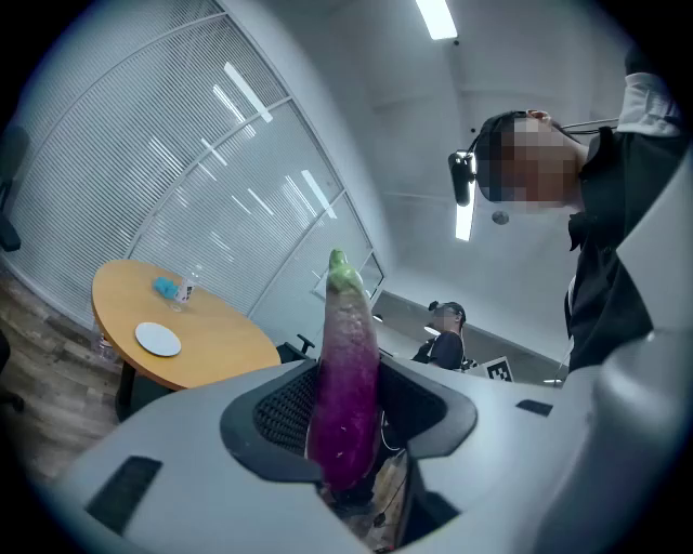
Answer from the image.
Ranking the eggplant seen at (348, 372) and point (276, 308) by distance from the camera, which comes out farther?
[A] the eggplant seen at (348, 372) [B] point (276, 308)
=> [B]
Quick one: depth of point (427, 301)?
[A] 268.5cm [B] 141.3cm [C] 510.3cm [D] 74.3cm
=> [A]
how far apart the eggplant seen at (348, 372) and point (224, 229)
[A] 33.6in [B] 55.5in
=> [B]
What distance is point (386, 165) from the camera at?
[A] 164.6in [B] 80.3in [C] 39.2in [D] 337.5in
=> [B]
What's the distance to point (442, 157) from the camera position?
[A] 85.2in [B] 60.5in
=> [B]
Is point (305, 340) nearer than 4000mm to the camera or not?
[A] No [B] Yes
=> [B]
